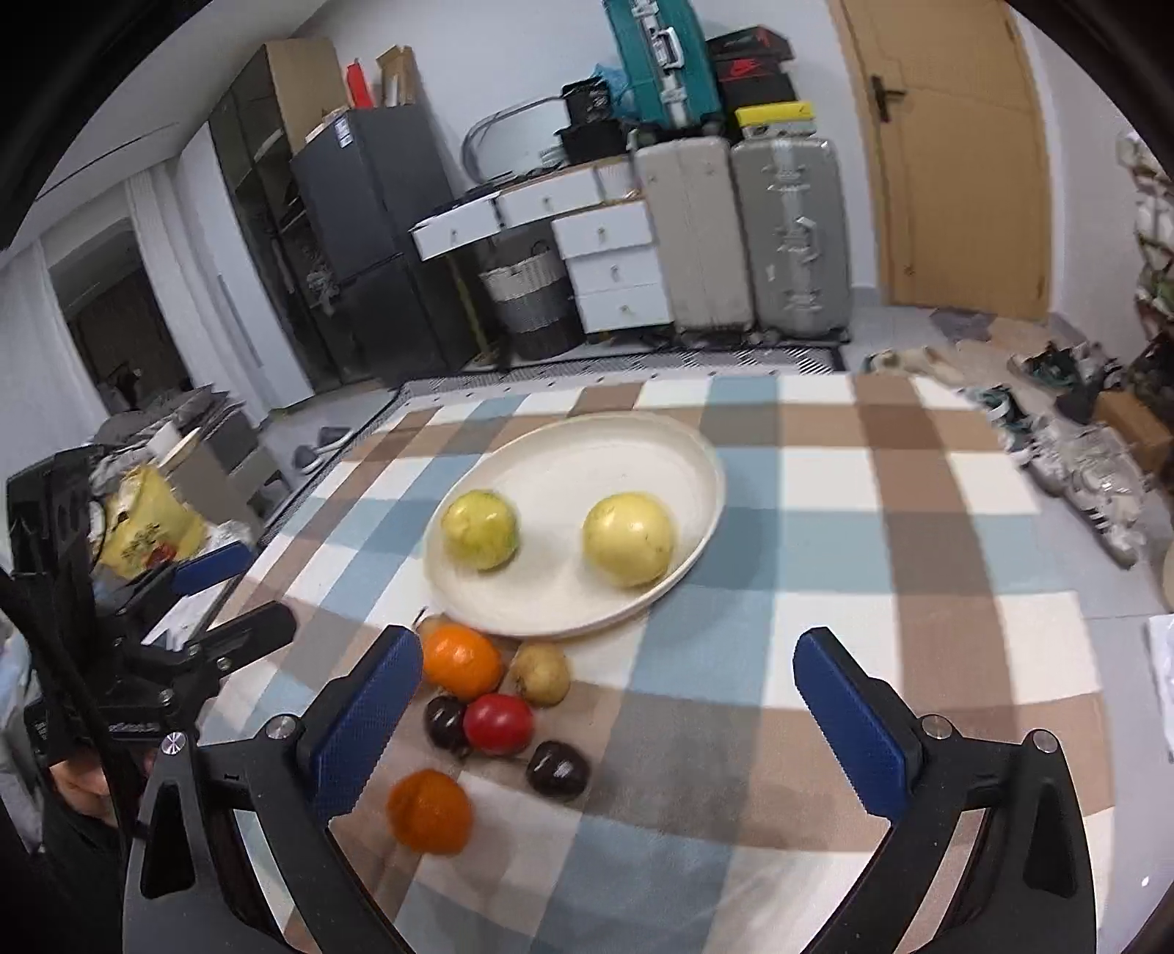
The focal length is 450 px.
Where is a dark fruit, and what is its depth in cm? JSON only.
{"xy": [556, 773], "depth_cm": 15.9}
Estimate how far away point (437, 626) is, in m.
0.229
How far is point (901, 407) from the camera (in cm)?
30.8
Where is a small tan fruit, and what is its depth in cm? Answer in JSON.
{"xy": [540, 671], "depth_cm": 19.4}
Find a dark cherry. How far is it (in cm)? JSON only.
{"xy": [446, 710], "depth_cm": 18.9}
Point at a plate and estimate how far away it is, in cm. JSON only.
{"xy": [560, 468], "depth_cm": 34.9}
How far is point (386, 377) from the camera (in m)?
2.118
